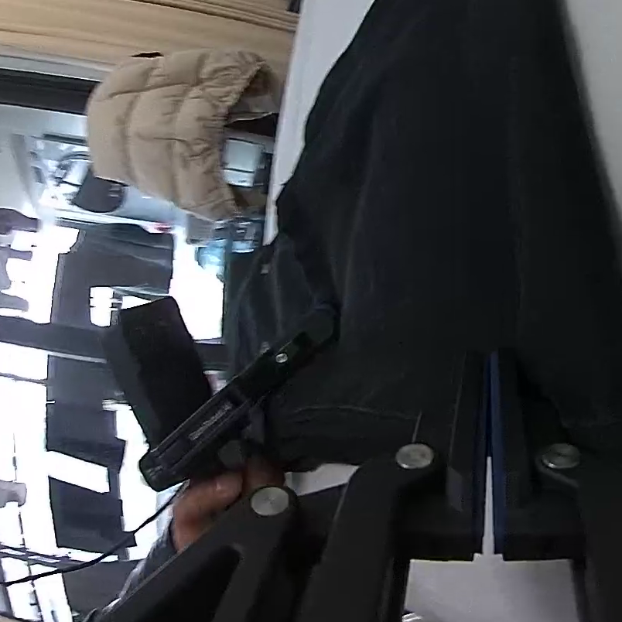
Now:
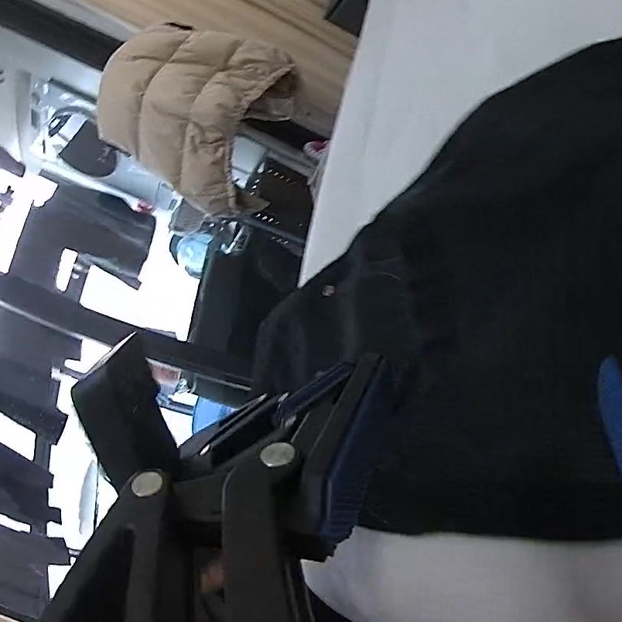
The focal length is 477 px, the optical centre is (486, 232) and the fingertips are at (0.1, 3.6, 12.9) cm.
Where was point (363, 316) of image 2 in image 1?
[283, 290]
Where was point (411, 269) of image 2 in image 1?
[292, 241]
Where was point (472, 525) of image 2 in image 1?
[363, 455]
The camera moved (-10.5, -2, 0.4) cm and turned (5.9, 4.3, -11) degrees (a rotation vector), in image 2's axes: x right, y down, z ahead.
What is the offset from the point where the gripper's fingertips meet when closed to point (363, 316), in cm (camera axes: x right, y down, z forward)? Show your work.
Match in image 1: (283, 290)
Lens distortion: too large to triangulate
Depth by eye: about 31.4 cm
Right of the camera: about -8.4 cm
Down from the camera: about 5.7 cm
From the fingertips = (right, down, depth) - fingertips = (-8.4, 5.7, 31.4) - (0.1, 3.6, 12.9) = (-8.5, 2.1, 18.5) cm
Between the fingers? no
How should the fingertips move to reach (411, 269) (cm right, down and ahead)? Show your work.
Match in image 1: (292, 241)
Lens distortion: small
Without the rotation = (292, 241) rotated by (-5.9, -4.3, 11) degrees = (245, 249)
Disparity in x = 245 - 411 = -166 px
Pixels from centre = 245 - 486 = -241 px
Depth = (focal length * move right - pixels from centre * move ahead) / disparity = (477 * (-10.5) - (-241) * 0.4) / (-166) = (-5008.5 - (-96.4)) / (-166) = -4912.1 / (-166) = 29.6 cm
Right of the camera = (x - centre x) * depth / focal length = (411 - 486) * 29.6 / 477 = -4.7 cm
Down from the camera = (y - centre y) * depth / focal length = (269 - 232) * 29.6 / 477 = 2.3 cm
From the fingertips = (right, down, depth) - fingertips = (-4.7, 2.3, 29.6) - (0.1, 3.6, 12.9) = (-4.8, -1.3, 16.7) cm
Between the fingers? no
